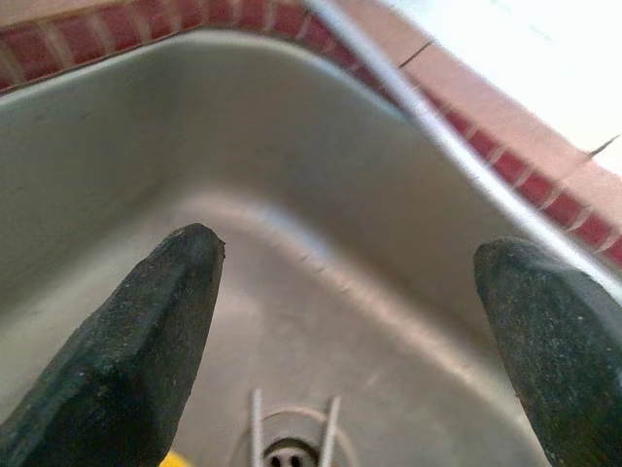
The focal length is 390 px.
the spot at pixel column 46, row 40 or the spot at pixel column 525, row 146 nearer camera:
The spot at pixel column 46, row 40.
distance camera to the spot at pixel column 60, row 57:
14.6 cm.
the spot at pixel column 293, row 395 z-depth:
26.3 cm.
the spot at pixel column 200, row 214 depth (from camera):
28.7 cm.
the spot at pixel column 224, row 193 camera range:
28.9 cm.
the spot at pixel column 491, row 177 depth value:
21.1 cm.
